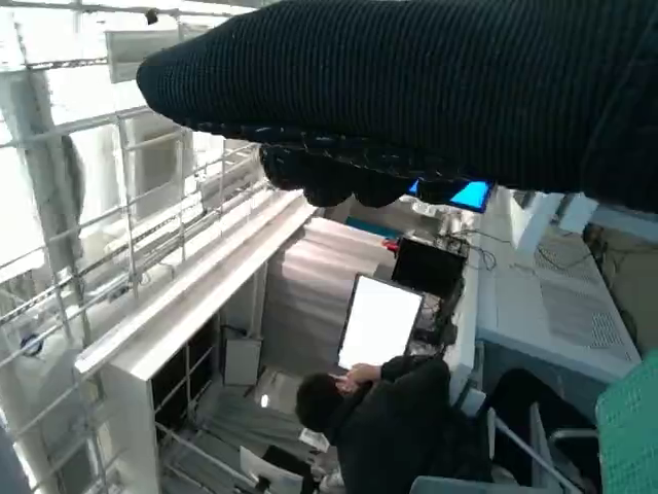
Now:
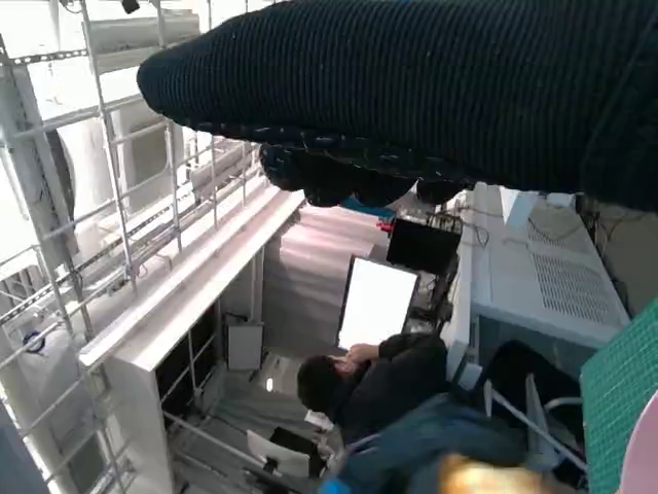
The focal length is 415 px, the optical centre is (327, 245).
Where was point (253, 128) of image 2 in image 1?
on the gripper
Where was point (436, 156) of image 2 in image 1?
on the gripper
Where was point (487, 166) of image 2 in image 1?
on the gripper
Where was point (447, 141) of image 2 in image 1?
on the gripper
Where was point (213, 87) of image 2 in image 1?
on the gripper
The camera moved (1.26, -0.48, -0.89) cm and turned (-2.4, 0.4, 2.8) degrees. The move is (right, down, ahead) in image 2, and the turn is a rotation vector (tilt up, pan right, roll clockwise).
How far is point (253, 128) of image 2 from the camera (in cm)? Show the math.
Match in image 1: it moves with the camera, so can't triangulate
Depth ≈ 7.2 cm
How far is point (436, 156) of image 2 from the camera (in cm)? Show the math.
Match in image 1: it moves with the camera, so can't triangulate
Depth ≈ 6.2 cm
